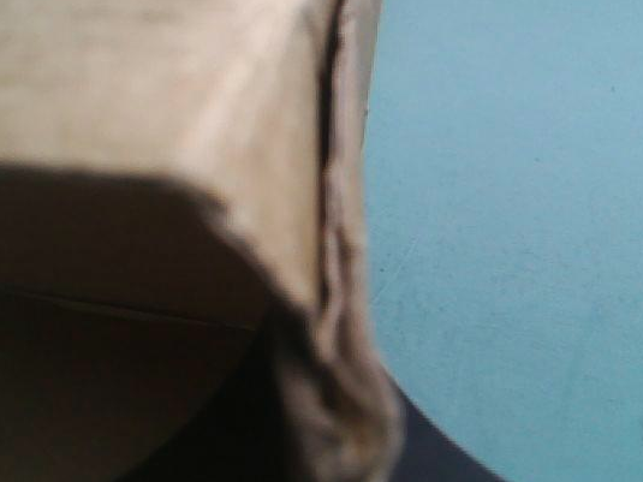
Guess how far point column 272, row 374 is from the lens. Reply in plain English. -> Roughly 3.7 inches.
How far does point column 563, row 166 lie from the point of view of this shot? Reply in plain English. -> I'd estimate 13.1 inches.
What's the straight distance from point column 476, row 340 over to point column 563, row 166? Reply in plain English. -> I get 5.0 inches.
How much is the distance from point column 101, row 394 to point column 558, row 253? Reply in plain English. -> I get 8.5 inches.
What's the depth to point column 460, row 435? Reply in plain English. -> I'd estimate 9.4 inches.
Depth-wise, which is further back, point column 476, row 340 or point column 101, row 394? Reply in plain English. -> Point column 476, row 340 is the more distant one.
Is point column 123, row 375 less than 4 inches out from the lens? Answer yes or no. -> No
